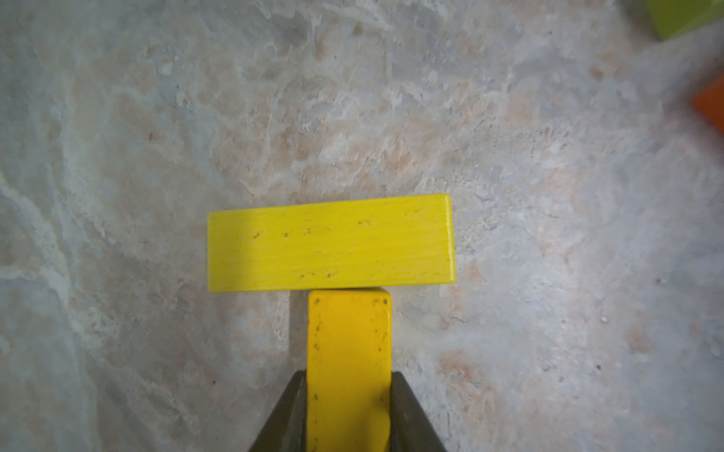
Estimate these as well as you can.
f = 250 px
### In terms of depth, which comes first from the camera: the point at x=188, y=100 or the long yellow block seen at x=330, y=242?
The long yellow block seen at x=330, y=242.

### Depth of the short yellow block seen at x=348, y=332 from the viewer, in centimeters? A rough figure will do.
8 cm.

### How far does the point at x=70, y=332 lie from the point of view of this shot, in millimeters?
108 mm.

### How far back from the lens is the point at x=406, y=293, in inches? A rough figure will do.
4 in.

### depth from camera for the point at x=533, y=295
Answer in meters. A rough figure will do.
0.09 m.

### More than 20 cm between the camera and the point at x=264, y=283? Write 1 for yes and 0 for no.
0

